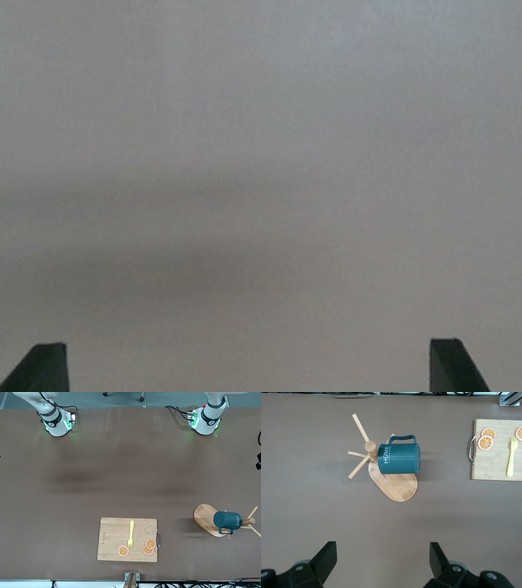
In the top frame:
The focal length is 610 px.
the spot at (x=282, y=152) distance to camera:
0.611 metres
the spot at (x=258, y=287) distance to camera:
0.637 metres
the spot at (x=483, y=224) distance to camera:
0.616 metres
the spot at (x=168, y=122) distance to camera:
0.610 metres
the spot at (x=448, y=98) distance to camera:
0.595 metres
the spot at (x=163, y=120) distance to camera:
0.610 metres
